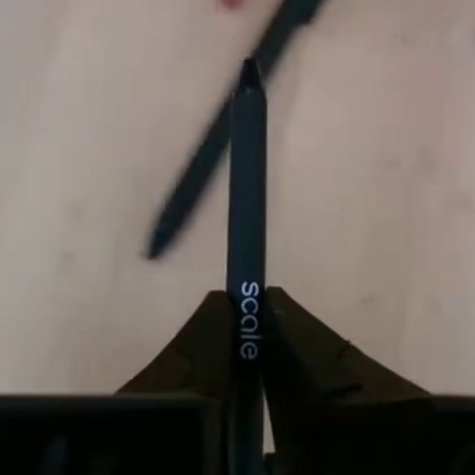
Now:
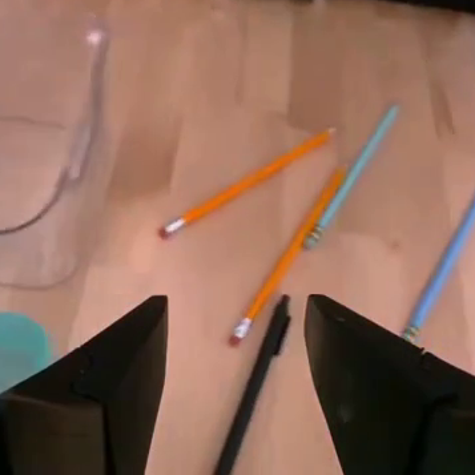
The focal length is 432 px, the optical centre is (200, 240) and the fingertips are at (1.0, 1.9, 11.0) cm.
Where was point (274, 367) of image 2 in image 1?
[301, 41]
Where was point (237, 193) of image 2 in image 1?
out of view
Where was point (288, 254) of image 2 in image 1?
out of view
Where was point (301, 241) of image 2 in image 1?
out of view
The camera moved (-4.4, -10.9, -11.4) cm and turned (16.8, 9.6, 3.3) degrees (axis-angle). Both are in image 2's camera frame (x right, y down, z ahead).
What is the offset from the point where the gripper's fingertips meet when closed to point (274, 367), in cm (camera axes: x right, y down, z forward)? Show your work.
Match in image 1: (301, 41)
Lens distortion: small
Without the rotation = (301, 41) rotated by (-16.8, -9.6, -3.3) degrees = (214, 180)
Disparity in y = 180 - 367 = -187 px
Pixels from centre = 180 - 240 = -60 px
Depth = (focal length * move down - pixels from centre * move ahead) / disparity = (432 * (-10.9) - (-60) * (-11.4)) / (-187) = (-4708.8 - 684) / (-187) = -5392.8 / (-187) = 28.8 cm
Right of the camera = (x - centre x) * depth / focal length = (274 - 200) * 28.8 / 432 = 4.9 cm
Down from the camera = (y - centre y) * depth / focal length = (367 - 240) * 28.8 / 432 = 8.5 cm
Offset = (right, down, depth) - fingertips = (4.9, 8.5, 28.8) - (1.0, 1.9, 11.0) = (3.9, 6.6, 17.8) cm
Is that point where the fingertips would close? no
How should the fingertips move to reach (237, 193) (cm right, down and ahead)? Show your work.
Match in image 1: out of view, so can't triangulate
Depth by eye: about 34.6 cm
Right of the camera = (x - centre x) * depth / focal length = (237 - 200) * 34.6 / 432 = 3.0 cm
Down from the camera = (y - centre y) * depth / focal length = (193 - 240) * 34.6 / 432 = -3.8 cm
Offset = (right, down, depth) - fingertips = (3.0, -3.8, 34.6) - (1.0, 1.9, 11.0) = (2.0, -5.7, 23.6) cm
Is that point where the fingertips would close? no
